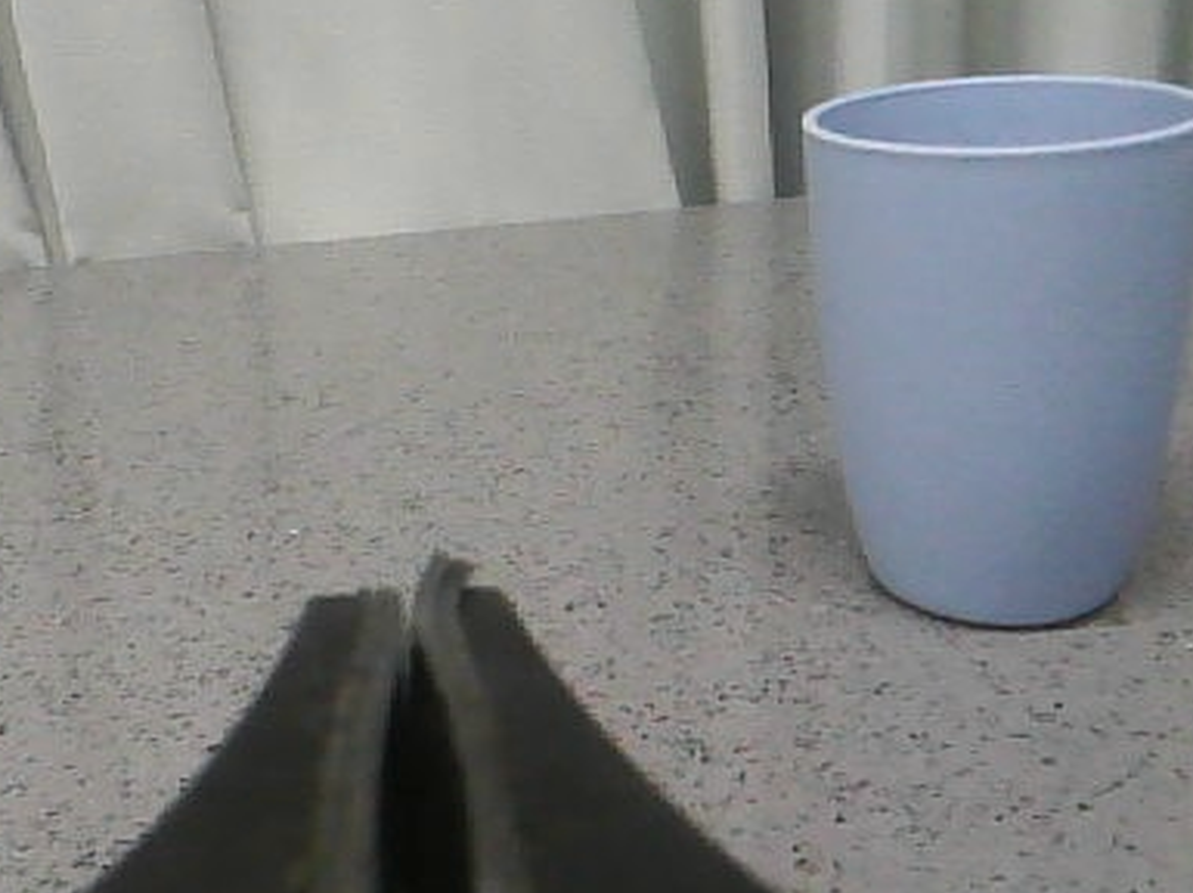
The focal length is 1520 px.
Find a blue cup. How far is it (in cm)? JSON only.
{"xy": [1011, 348], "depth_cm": 29.3}
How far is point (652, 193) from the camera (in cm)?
68.3
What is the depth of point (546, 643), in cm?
33.6
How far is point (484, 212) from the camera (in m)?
0.680
